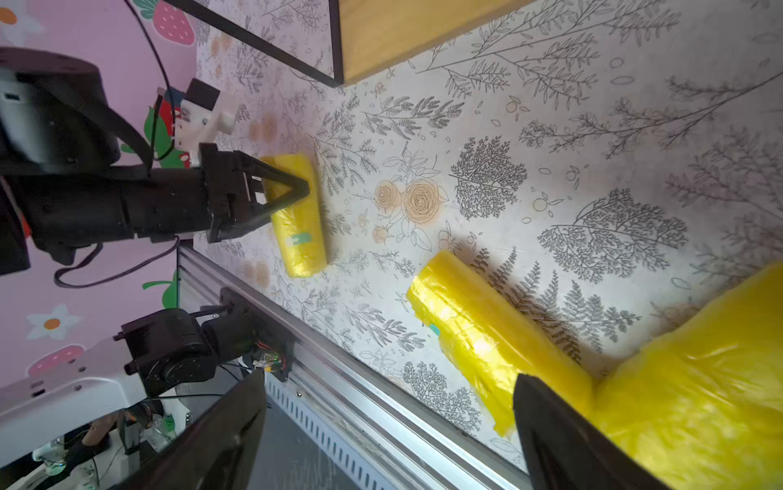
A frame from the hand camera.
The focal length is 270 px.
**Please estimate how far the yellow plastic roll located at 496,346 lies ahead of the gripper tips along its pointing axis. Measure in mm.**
74 mm

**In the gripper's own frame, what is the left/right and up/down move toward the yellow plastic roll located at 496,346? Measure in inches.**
right by 2.9 in, then down by 2.1 in

